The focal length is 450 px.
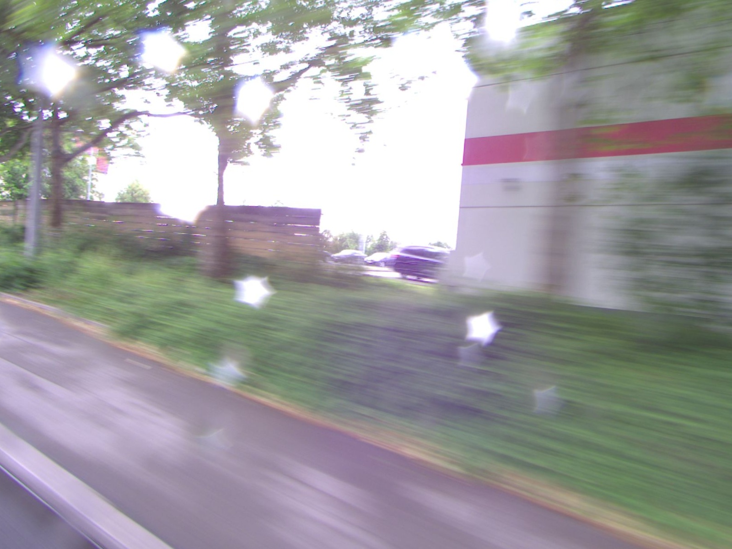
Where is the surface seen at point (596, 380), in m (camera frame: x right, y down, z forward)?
(2.05, 0.90, 3.86)

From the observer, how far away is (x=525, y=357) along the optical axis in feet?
14.1

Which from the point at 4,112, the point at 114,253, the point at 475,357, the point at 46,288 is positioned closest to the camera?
the point at 475,357

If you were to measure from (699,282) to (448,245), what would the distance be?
380 inches

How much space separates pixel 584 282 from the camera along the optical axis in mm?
11516

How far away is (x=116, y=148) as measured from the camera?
22.1 meters

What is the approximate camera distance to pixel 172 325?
6.67 m

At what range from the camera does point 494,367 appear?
13.3 ft

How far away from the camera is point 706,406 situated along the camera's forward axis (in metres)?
3.23

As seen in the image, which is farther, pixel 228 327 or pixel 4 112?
pixel 4 112

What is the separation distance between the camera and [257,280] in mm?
11613

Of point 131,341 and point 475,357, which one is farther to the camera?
point 131,341

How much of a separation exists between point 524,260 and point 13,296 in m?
11.9

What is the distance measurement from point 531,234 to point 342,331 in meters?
8.96

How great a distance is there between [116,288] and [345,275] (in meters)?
4.41

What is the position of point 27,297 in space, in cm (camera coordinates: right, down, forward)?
(-659, 44, 922)

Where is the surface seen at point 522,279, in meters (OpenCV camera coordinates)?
(4.41, 0.14, 12.46)

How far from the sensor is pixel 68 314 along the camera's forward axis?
26.0ft

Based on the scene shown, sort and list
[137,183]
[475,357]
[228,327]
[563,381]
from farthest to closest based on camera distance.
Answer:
[137,183] > [228,327] > [475,357] > [563,381]

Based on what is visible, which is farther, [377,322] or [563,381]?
[377,322]

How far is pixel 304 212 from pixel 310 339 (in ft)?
26.7

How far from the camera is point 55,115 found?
13.6 metres

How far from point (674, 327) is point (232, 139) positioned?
16.3ft
